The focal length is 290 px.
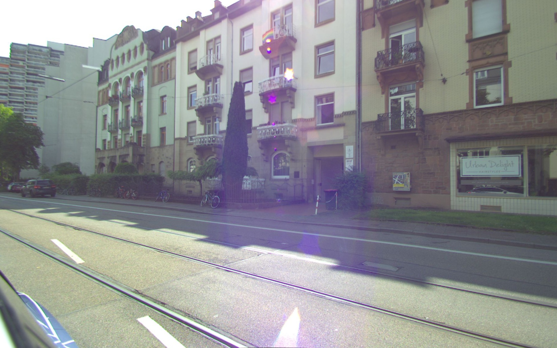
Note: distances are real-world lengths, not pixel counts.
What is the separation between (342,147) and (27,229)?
16509mm

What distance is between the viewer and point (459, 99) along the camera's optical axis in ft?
49.0

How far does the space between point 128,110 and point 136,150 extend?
291 inches

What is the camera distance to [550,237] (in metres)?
8.41

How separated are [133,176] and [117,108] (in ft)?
52.0

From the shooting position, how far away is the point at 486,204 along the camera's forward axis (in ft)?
46.2

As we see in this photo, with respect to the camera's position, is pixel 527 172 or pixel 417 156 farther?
pixel 417 156

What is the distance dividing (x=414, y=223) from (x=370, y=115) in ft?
29.0

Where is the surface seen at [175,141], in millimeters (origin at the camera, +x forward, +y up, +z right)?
(29912, 3131, -10246)

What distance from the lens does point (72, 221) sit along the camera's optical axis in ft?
35.8

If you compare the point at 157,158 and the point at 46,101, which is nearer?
the point at 157,158

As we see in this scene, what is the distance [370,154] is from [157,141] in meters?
24.0

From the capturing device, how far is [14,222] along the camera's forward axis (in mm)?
10409

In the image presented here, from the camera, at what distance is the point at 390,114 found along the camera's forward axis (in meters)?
17.3

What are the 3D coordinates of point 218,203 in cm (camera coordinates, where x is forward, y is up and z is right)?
(1647, -170, -315)

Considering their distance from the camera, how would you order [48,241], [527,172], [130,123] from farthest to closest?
[130,123] → [527,172] → [48,241]

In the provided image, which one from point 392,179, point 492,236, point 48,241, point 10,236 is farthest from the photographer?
point 392,179

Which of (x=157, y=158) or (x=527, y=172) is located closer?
(x=527, y=172)

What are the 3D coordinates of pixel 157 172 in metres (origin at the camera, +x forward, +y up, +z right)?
(32.14, 0.09, -12.92)

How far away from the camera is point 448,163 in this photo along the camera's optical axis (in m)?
15.2

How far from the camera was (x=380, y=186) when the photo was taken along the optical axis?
56.4 feet

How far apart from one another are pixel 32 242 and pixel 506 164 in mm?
18224

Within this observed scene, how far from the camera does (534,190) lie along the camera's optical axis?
15.2 m
